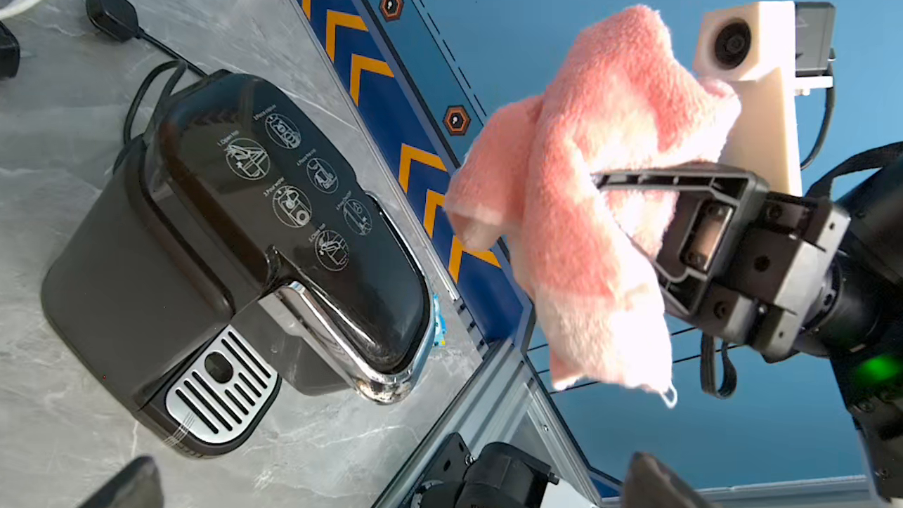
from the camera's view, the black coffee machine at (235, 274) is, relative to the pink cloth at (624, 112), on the left.
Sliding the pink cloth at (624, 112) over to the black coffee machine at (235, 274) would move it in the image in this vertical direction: down.
